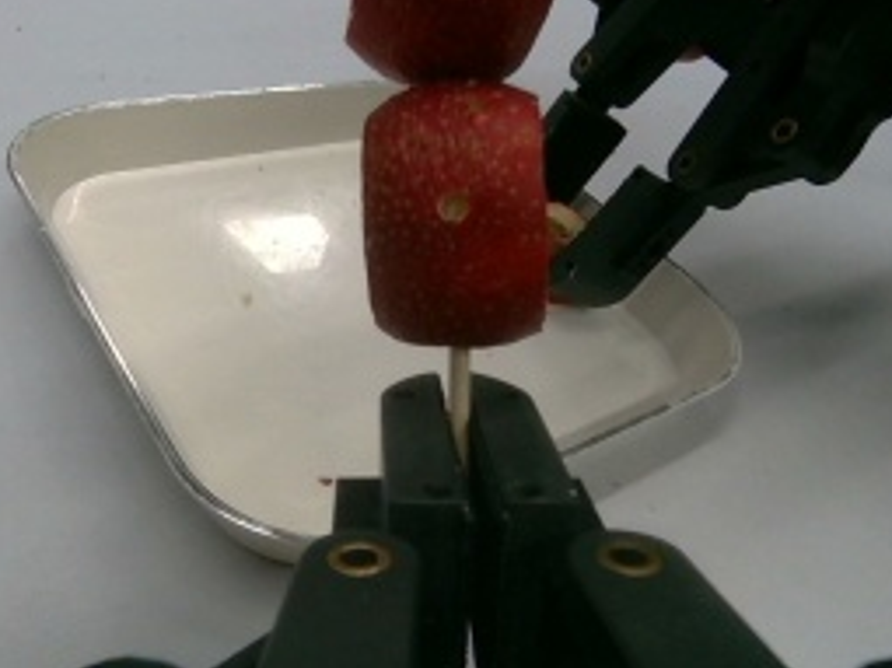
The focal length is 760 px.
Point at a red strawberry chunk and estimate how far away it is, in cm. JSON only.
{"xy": [449, 145], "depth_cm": 7.7}
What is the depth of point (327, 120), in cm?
24.5
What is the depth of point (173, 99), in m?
0.215
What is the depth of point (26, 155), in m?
0.186
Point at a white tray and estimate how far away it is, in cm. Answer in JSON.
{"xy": [194, 194], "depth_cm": 21.4}
